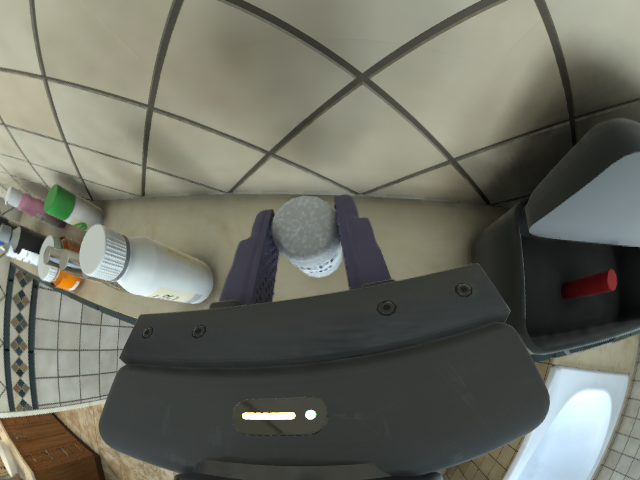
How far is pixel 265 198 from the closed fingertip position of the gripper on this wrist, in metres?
0.13

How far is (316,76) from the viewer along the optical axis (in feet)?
0.39

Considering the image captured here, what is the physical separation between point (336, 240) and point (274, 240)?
0.104 feet

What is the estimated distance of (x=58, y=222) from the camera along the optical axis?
29.7cm

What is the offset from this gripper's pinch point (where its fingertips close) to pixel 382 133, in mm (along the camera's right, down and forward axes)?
(50, -58, 8)

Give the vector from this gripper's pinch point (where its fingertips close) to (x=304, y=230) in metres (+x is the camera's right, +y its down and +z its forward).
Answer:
(0.000, 0.009, -0.022)

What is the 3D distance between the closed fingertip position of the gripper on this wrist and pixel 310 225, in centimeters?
2.3

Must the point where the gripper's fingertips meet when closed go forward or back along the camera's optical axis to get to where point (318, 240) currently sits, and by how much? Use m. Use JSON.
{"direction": "back", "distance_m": 0.024}

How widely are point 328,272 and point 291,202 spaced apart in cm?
6.1

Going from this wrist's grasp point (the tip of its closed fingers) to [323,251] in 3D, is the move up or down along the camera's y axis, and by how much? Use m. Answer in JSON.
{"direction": "down", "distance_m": 0.019}

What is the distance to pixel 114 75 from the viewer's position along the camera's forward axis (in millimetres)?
103

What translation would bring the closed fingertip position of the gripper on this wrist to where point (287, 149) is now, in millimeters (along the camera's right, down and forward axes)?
(-17, -56, 37)

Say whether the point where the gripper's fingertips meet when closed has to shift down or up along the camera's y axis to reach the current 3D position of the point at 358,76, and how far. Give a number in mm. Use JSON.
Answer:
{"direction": "up", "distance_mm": 74}

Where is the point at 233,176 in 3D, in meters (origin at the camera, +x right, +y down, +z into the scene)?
(-0.084, -0.062, 0.236)

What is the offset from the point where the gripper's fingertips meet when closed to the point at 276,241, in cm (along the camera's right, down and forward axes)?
(-1.4, 1.4, -2.1)

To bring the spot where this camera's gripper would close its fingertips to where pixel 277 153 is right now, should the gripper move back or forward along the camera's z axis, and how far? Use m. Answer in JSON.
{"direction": "forward", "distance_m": 0.043}

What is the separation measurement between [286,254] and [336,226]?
2.9cm

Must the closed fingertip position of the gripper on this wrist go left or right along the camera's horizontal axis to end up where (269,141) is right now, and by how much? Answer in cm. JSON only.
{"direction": "left", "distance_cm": 3.0}

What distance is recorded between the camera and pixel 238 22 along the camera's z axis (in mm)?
85

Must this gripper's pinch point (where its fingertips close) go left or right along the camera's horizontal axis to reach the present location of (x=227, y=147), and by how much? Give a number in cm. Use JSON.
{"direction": "left", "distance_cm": 6.6}
